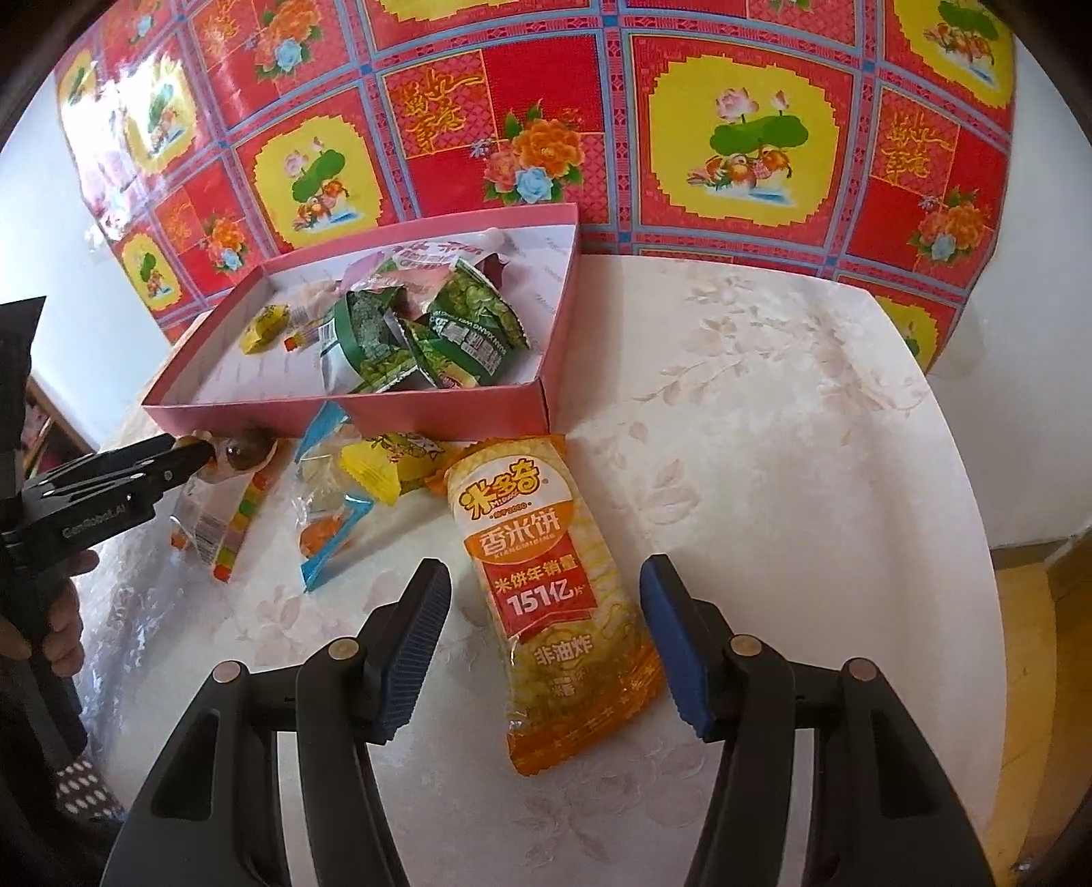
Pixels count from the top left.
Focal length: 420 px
Q: gripper aperture needed for the orange rice cracker packet in cm? Reply in plain English.
A: The true width of the orange rice cracker packet is 3.5 cm.
Q: In terms of depth, which comes first from the camera: the pink box or the orange rice cracker packet? Reply in plain English.
A: Checking the pink box against the orange rice cracker packet, the one with less depth is the orange rice cracker packet.
Q: what is distance between the orange rice cracker packet near <581, 663> and the pink box near <259, 402>
Report lengths in cm. Reply in plain English.
A: A string stretched from the orange rice cracker packet near <581, 663> to the pink box near <259, 402> would measure 17.0 cm.
